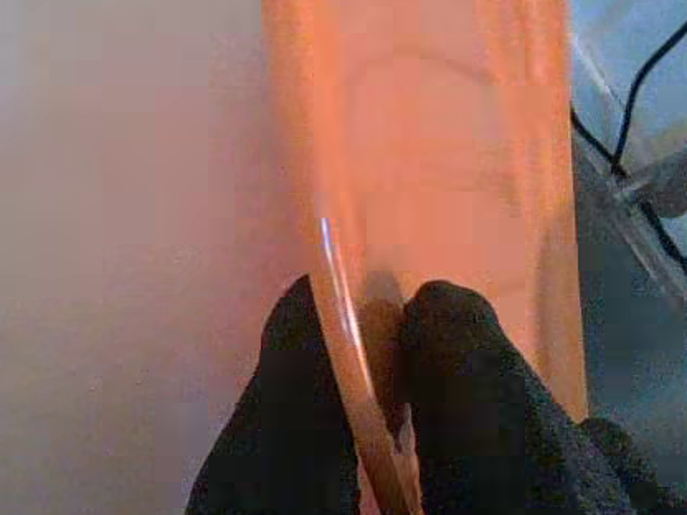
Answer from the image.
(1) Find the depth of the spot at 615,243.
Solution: About 22.3 inches.
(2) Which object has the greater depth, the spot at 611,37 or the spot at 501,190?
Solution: The more distant is the spot at 611,37.
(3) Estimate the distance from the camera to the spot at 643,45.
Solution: Close to 21.2 inches.
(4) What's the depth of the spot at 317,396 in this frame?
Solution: Looks like 2.7 inches.
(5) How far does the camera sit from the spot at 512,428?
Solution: Its depth is about 2.6 inches.
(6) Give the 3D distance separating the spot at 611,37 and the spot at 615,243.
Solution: Looks like 6.5 inches.
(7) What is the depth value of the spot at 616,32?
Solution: 21.0 inches or so.
